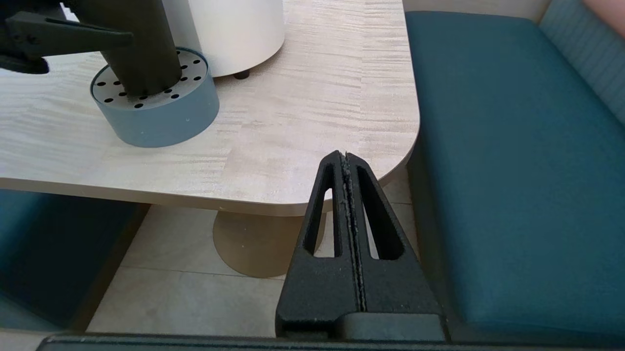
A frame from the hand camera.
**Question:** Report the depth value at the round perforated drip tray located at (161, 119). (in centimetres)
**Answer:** Along the camera's viewing axis, the round perforated drip tray located at (161, 119) is 31.2 centimetres out.

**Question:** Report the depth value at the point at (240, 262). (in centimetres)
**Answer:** Along the camera's viewing axis, the point at (240, 262) is 108.9 centimetres out.

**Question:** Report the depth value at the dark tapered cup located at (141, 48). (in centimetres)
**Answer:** Along the camera's viewing axis, the dark tapered cup located at (141, 48) is 28.0 centimetres out.

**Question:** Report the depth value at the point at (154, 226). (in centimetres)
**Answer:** Along the camera's viewing axis, the point at (154, 226) is 119.4 centimetres out.

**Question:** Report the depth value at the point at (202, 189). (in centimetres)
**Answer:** Along the camera's viewing axis, the point at (202, 189) is 29.8 centimetres out.

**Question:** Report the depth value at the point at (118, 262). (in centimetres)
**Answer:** Along the camera's viewing axis, the point at (118, 262) is 105.6 centimetres out.

